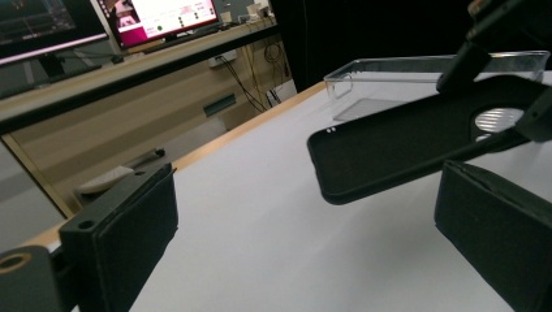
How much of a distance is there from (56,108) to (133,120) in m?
0.443

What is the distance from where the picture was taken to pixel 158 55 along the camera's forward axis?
133.9 cm

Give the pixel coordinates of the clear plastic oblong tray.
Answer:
(415, 72)

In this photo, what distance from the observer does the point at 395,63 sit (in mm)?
432

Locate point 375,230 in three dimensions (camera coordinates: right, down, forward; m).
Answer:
(0.088, 0.067, 0.251)

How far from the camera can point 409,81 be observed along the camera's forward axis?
358mm

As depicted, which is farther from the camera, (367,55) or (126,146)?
(126,146)

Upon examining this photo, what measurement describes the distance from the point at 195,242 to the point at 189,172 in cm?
16.8

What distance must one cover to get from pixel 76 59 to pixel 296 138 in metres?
1.758

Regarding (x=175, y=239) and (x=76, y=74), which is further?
(x=76, y=74)

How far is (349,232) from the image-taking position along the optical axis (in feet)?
0.846

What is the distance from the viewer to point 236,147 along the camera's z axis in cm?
48.0

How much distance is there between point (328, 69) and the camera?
56.89 inches

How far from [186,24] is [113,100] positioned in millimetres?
721

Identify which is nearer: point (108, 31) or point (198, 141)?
point (108, 31)

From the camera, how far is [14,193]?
3.628 feet

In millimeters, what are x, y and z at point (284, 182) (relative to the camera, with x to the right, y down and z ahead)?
(9, 33, 354)

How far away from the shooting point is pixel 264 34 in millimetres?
1360
